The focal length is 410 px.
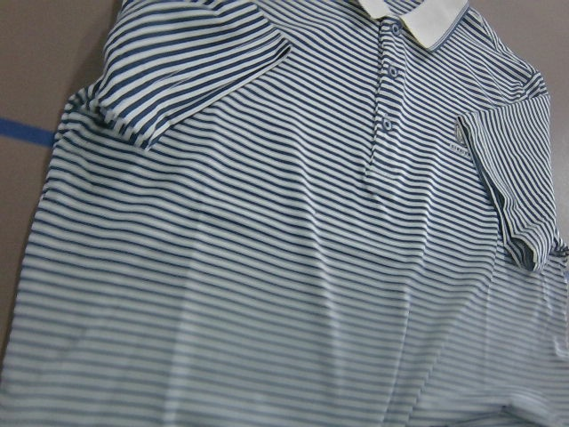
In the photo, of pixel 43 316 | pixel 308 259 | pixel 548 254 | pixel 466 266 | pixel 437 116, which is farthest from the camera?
pixel 548 254

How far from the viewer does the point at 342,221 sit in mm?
307

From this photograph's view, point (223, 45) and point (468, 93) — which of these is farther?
point (468, 93)

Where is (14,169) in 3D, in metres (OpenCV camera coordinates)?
(-0.144, -0.025, 0.219)

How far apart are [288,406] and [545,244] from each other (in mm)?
312

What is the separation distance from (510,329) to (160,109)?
0.338 meters

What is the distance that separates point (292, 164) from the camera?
295 mm

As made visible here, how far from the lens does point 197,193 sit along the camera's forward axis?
25.9 centimetres

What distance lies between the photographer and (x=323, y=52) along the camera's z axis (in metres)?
0.335

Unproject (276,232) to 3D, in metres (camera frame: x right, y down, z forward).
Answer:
(-0.005, 0.011, 0.279)

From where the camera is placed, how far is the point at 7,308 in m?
0.206

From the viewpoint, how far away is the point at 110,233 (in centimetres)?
23.1

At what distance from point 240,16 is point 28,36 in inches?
5.45

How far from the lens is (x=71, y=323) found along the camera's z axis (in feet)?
0.705

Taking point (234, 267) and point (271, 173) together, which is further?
point (271, 173)

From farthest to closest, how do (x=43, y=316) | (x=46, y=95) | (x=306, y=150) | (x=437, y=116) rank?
(x=437, y=116)
(x=306, y=150)
(x=46, y=95)
(x=43, y=316)

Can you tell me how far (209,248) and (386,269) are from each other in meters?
0.138

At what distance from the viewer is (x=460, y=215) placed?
36.7 cm

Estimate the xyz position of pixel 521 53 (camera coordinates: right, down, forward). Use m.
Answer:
(0.272, -0.187, 0.474)

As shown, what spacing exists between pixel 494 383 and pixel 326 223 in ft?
0.633

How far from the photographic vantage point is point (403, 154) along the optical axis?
1.149ft

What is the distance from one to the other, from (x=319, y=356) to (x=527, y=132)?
346 mm
